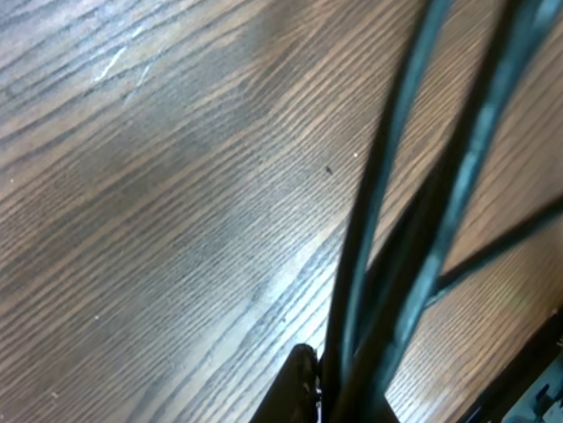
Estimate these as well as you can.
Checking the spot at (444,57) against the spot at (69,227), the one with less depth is the spot at (69,227).
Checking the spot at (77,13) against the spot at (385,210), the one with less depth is the spot at (77,13).
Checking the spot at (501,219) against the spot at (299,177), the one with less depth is the spot at (299,177).
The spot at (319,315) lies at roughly 256 mm from the camera.
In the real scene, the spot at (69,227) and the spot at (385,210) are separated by 167 mm, point to point.
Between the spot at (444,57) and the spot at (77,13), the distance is 191 mm.
